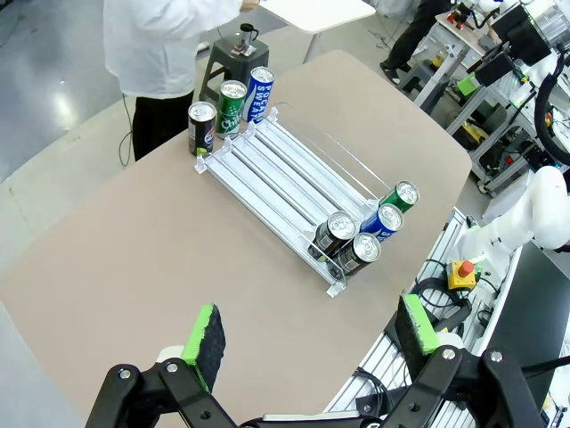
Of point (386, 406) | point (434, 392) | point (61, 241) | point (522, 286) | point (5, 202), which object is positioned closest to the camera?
point (434, 392)

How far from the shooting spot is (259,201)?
2.104 ft

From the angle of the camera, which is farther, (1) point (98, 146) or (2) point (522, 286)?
(1) point (98, 146)

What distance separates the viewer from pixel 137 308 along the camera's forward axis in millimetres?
499

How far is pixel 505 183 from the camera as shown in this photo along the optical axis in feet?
6.822

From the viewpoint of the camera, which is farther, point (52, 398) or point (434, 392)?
point (52, 398)

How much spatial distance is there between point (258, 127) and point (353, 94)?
342 millimetres

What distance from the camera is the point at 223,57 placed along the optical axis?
1546 millimetres

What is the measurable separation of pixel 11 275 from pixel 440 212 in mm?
986

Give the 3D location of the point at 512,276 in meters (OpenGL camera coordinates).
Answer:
(0.732, -0.190, -0.843)

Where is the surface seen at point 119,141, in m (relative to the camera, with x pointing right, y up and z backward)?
(-0.908, 0.420, -1.590)

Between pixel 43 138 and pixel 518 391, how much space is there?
6.839ft

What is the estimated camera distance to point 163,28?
604mm

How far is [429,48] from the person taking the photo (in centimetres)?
257.7

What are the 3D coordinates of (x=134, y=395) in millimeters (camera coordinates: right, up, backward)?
(-53, -63, -95)

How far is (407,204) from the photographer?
568 mm

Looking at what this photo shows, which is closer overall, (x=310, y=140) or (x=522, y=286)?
(x=310, y=140)

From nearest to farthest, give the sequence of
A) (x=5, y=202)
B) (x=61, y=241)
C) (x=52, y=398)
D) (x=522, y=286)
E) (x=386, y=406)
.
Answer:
(x=61, y=241), (x=386, y=406), (x=522, y=286), (x=52, y=398), (x=5, y=202)

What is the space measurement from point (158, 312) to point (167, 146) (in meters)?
0.344

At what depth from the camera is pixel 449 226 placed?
956 mm

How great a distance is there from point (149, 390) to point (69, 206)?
5.307ft

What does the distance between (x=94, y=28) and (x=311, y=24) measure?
2038 mm

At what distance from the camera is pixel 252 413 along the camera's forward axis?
47.2 cm
